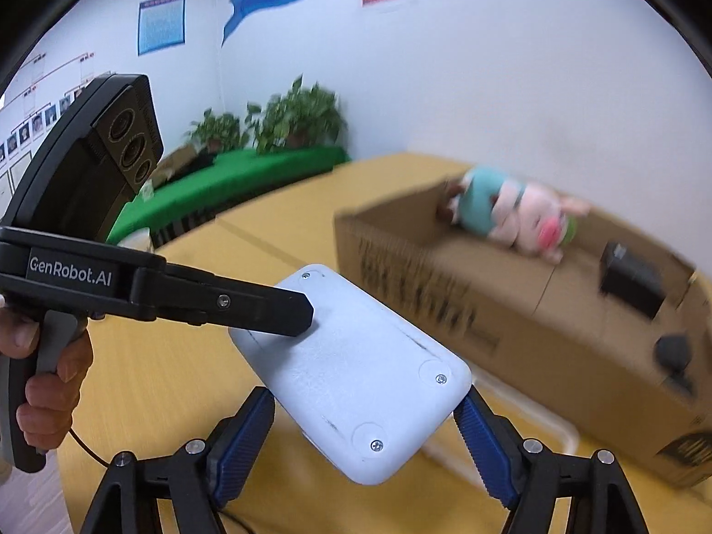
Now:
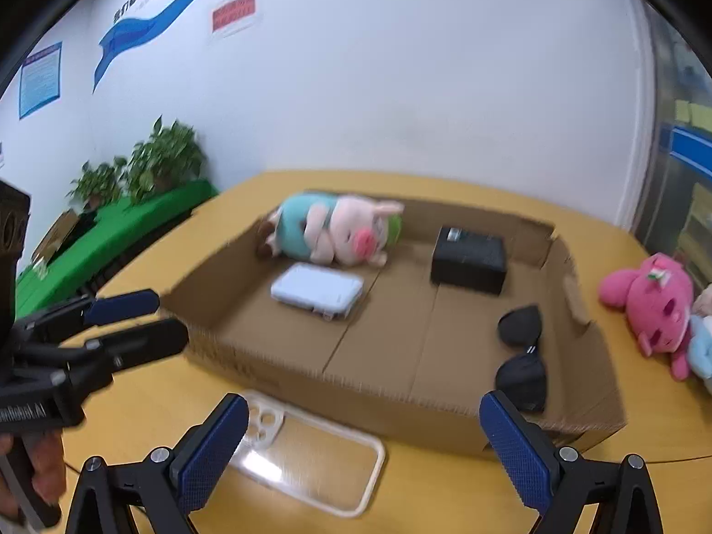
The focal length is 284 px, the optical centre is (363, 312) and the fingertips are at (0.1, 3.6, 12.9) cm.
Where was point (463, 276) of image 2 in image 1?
[629, 292]
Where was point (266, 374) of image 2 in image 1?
[489, 327]
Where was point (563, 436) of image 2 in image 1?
out of view
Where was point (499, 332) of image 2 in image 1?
[656, 353]
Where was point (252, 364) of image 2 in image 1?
[477, 309]
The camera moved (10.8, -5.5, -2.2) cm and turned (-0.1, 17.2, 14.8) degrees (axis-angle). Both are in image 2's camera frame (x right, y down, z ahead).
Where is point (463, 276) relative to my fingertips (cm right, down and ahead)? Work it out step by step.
Match in image 1: (629, 292)
Lens distortion: too large to triangulate
Depth: about 35.0 cm
Right of the camera: about 13.0 cm
Down from the camera: about -4.6 cm
Offset = (right, down, depth) - fingertips = (13.0, -4.6, 35.0) - (0.1, 3.6, 12.9) = (12.9, -8.2, 22.1) cm
Is that point where the fingertips would close? no
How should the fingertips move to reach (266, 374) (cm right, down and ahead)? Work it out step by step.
Match in image 1: (489, 327)
Lens distortion: too large to triangulate
Depth: about 21.7 cm
Right of the camera: about -7.9 cm
Down from the camera: about 5.1 cm
Offset = (right, down, depth) - fingertips = (-7.9, 5.1, 21.7) - (0.1, 3.6, 12.9) = (-8.0, 1.5, 8.8) cm
Is that point where the fingertips would close? no
